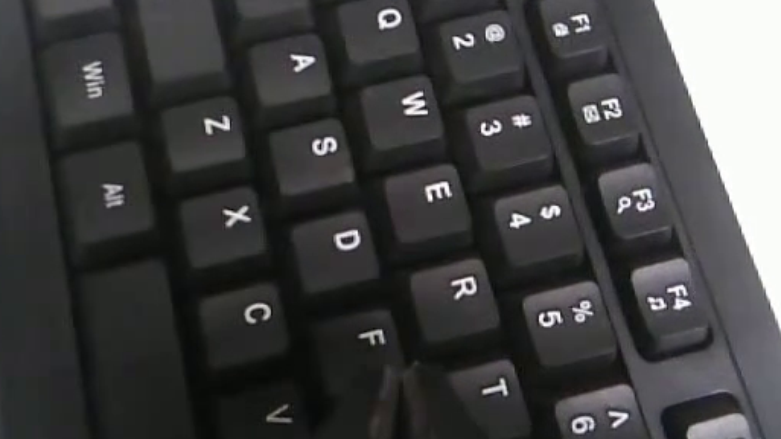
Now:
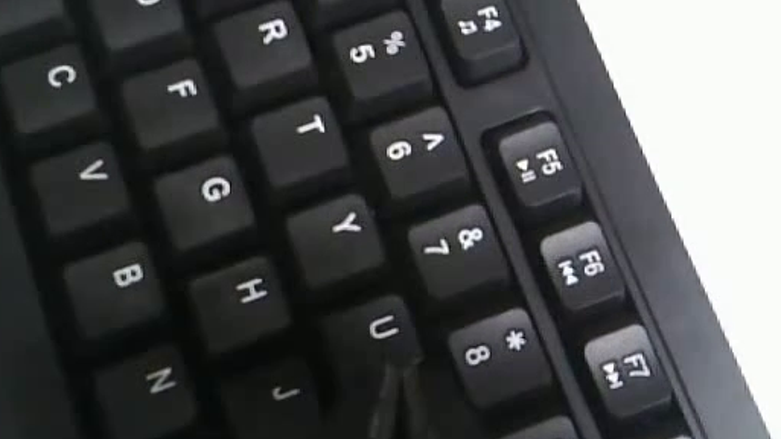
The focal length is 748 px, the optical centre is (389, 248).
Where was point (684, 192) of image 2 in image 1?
out of view
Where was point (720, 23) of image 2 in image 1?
out of view
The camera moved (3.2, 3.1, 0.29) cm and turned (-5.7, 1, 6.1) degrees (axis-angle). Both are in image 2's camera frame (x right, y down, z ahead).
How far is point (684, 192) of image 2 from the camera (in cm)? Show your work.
Match in image 1: out of view, so can't triangulate
Depth by eye ≈ 14.9 cm
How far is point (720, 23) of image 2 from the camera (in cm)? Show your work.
Match in image 1: out of view, so can't triangulate
Depth by eye ≈ 15.5 cm
